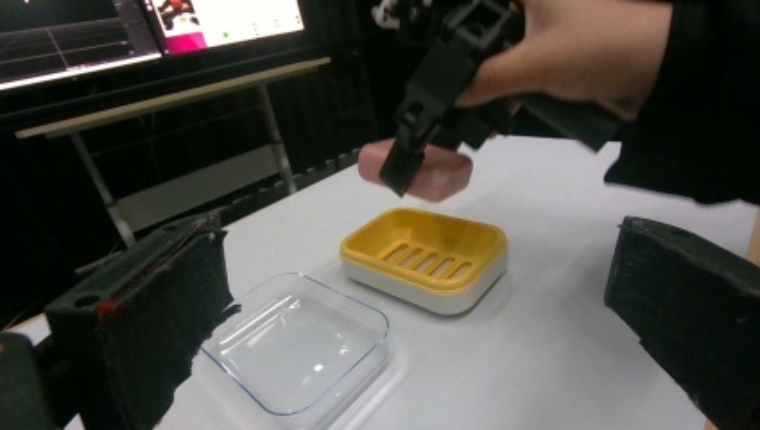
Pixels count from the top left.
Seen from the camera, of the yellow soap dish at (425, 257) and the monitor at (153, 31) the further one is the monitor.
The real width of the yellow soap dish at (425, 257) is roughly 5 inches.
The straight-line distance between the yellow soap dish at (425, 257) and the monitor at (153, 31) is 65 inches.
